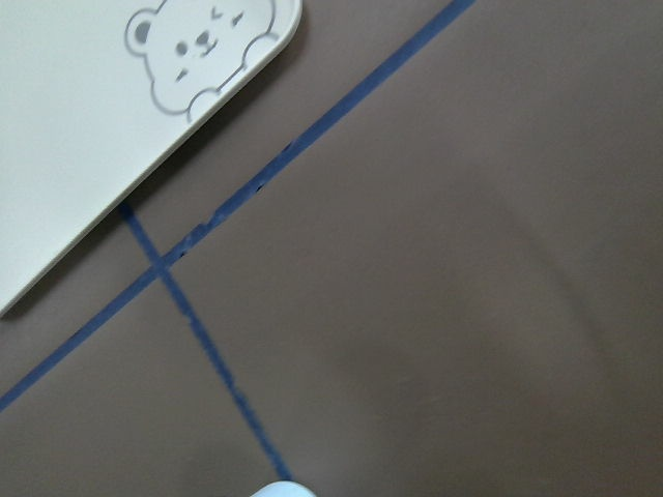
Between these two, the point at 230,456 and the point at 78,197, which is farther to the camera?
the point at 78,197

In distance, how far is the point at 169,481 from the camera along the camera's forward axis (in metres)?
0.35

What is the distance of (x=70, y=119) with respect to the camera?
1.237ft

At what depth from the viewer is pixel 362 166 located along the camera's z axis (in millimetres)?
309

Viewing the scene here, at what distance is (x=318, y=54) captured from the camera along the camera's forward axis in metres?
0.32

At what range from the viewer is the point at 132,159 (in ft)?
1.18

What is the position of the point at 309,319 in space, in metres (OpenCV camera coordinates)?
(-0.016, 0.048, 0.320)

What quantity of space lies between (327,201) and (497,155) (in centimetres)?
10.9

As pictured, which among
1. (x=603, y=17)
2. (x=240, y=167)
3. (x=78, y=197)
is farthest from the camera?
(x=78, y=197)

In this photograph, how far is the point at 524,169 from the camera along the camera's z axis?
0.28 m

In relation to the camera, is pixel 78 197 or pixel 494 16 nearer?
pixel 494 16

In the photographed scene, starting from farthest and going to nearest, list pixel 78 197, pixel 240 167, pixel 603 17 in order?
pixel 78 197, pixel 240 167, pixel 603 17

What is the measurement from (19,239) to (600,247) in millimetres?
423

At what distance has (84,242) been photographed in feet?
1.23

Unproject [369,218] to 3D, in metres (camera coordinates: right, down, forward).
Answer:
(0.023, -0.018, 0.308)

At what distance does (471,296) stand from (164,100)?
25.6cm

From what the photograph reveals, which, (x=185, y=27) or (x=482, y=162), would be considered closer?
(x=482, y=162)

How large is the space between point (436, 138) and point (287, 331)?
0.16 meters

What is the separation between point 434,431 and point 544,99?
20.9 cm

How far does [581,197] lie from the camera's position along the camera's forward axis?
0.892ft

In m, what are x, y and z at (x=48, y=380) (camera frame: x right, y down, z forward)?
(-0.230, 0.108, 0.386)

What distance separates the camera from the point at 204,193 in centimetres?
34.3

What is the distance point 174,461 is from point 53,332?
144 millimetres
